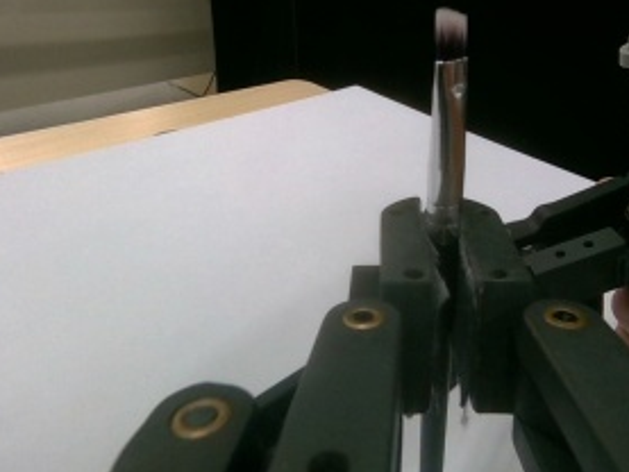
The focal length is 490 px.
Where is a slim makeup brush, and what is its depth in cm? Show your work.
Position in the image: (450, 82)
Edges: (443, 244), (453, 10)
Size in the image = sqrt((453 - 443)^2 + (244 - 10)^2) = 234 px
True size: about 4.1 cm
Distance from the camera = focal length * true size / size in the image = 490 * 4.1 / 234 = 8.6 cm
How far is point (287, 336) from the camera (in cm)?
26.9
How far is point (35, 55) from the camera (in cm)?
131.5
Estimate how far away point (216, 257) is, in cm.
31.5
